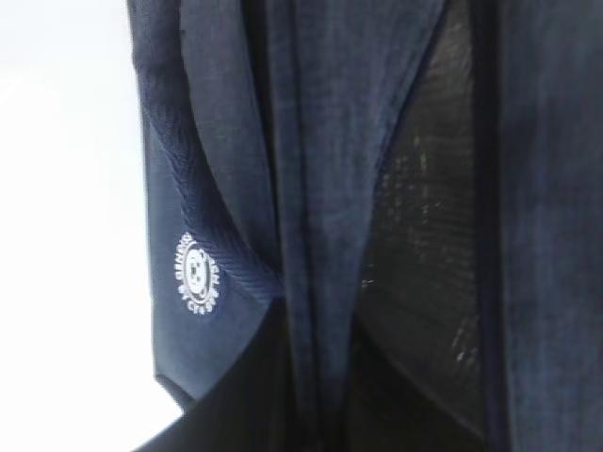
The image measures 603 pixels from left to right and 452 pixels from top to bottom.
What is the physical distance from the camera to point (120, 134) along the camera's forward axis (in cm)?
32.5

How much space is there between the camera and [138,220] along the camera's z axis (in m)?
0.327

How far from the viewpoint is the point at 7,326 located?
1.048 ft

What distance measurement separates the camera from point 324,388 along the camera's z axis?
8.7 centimetres

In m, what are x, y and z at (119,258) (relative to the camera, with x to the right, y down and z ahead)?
(-0.127, 0.033, 0.326)

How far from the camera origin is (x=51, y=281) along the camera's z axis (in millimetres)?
322

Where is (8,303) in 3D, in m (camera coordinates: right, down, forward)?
(-0.200, 0.064, 0.319)

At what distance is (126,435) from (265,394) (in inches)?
12.04

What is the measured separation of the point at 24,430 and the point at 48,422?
1.7 cm

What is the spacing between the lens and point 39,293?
321 millimetres

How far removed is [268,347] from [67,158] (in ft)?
0.930

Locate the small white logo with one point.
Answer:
(195, 273)

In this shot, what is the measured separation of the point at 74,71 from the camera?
1.053 ft

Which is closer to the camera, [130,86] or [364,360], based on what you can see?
[364,360]

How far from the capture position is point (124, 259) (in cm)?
32.6

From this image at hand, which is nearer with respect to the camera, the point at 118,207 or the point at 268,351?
the point at 268,351

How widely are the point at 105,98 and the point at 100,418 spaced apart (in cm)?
22.3
